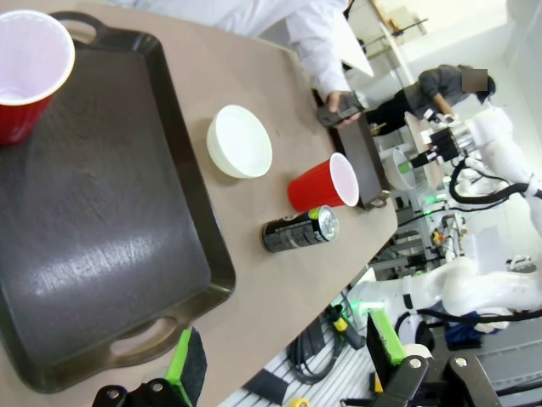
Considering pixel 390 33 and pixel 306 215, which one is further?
pixel 390 33

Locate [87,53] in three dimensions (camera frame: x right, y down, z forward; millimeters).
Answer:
(-237, -197, 318)

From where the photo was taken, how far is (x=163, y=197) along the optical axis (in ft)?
1.23

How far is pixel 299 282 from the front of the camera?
53.3 centimetres

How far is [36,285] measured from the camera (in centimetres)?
22.5

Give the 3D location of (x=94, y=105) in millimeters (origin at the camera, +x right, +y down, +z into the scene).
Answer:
(-214, -121, 320)

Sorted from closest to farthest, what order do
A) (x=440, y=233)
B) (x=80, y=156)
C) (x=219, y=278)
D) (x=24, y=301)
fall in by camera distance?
1. (x=24, y=301)
2. (x=80, y=156)
3. (x=219, y=278)
4. (x=440, y=233)

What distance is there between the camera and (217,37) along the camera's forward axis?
532 millimetres

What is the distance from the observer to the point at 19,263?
21.7 cm

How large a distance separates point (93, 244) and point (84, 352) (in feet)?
0.38

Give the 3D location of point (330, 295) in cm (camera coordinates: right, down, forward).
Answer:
(11.9, 18.3, 58.7)

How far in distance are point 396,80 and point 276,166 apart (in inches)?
130.14

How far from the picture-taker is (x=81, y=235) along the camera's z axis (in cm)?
27.8

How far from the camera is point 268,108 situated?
59.3 cm

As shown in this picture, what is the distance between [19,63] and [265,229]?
0.40 metres

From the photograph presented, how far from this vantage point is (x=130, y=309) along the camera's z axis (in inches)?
11.86

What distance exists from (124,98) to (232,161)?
0.17m

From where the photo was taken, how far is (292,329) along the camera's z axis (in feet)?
1.58

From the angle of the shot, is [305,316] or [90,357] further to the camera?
[305,316]

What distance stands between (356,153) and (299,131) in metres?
0.25

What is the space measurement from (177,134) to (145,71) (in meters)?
0.11

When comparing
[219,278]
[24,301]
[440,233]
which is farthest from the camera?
[440,233]

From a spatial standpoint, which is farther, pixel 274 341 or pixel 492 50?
pixel 492 50
